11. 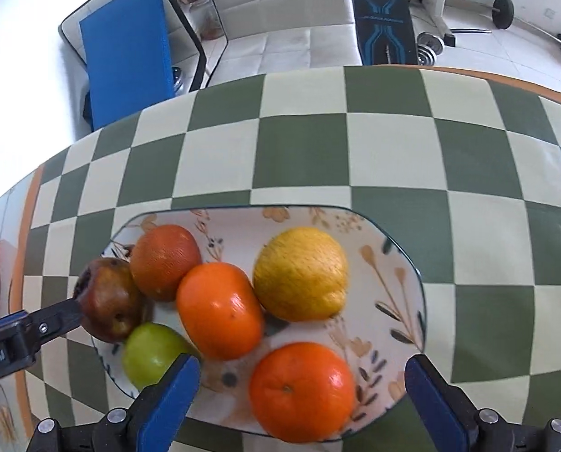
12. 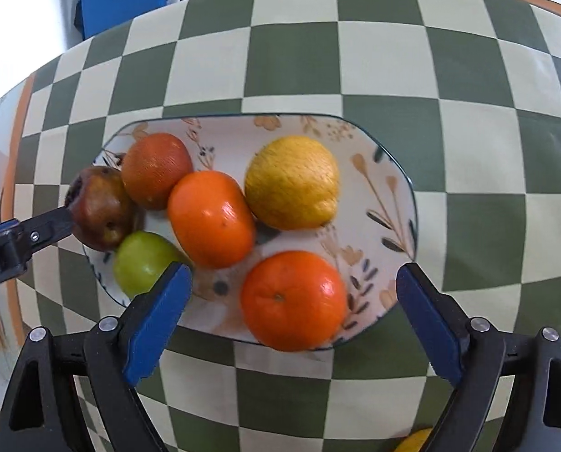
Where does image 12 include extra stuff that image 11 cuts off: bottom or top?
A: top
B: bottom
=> B: bottom
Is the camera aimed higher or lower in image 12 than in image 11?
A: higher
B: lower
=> B: lower
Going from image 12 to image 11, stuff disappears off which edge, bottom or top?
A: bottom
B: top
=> A: bottom
